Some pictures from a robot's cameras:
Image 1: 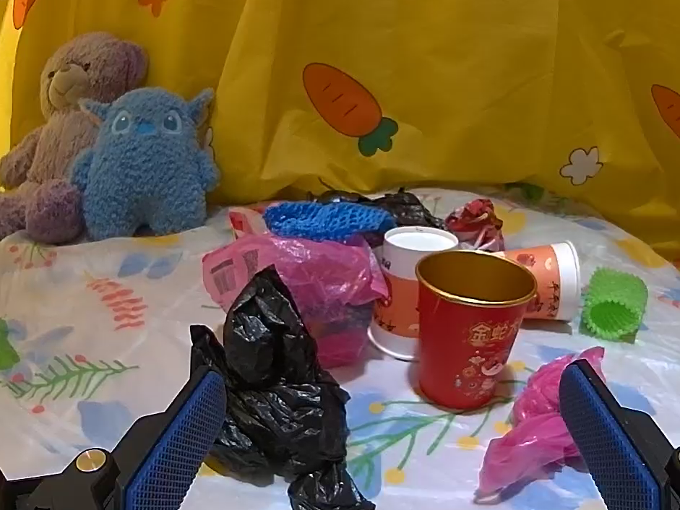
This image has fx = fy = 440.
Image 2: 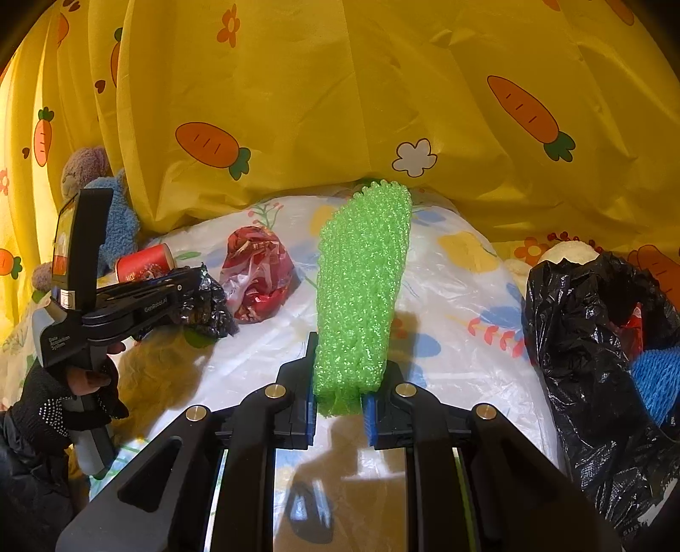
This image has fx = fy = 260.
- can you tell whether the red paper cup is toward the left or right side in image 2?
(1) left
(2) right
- 1
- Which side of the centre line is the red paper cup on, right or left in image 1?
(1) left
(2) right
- 2
